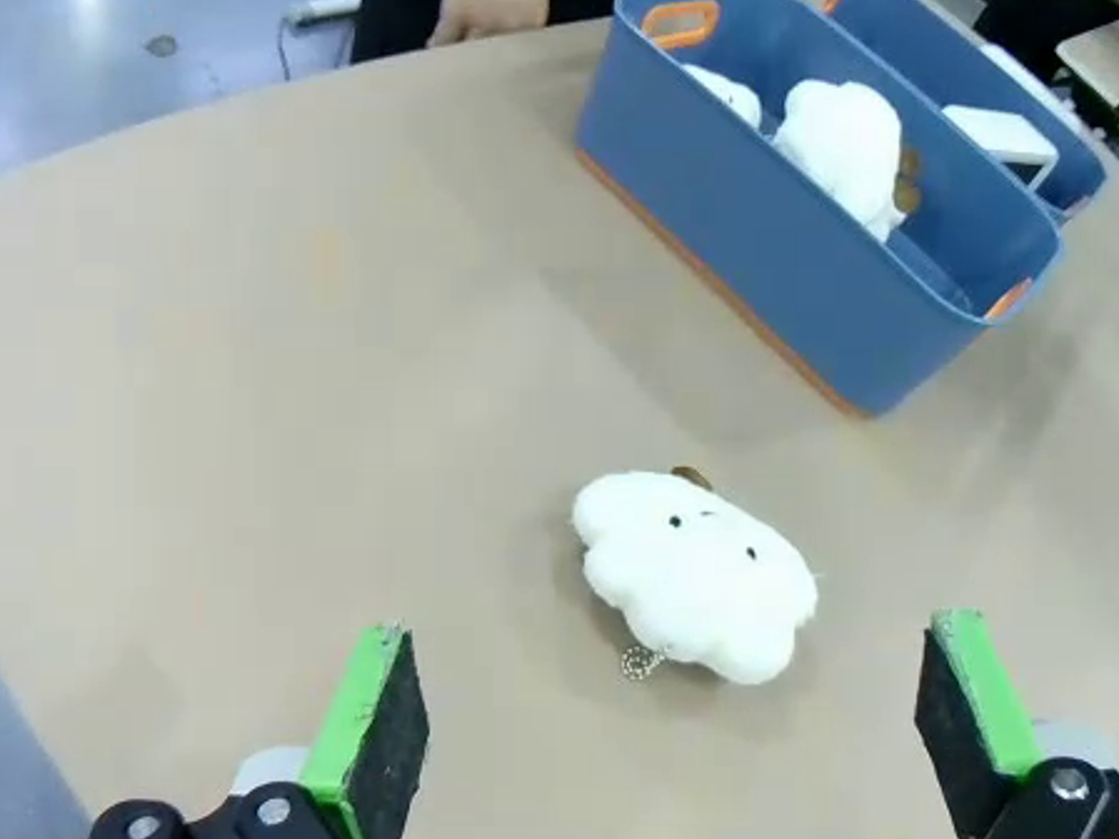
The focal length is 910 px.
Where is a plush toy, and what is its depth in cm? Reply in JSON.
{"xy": [698, 575], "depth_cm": 32.6}
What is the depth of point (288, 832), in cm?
8.6
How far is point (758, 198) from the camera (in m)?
0.458
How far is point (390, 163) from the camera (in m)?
0.454
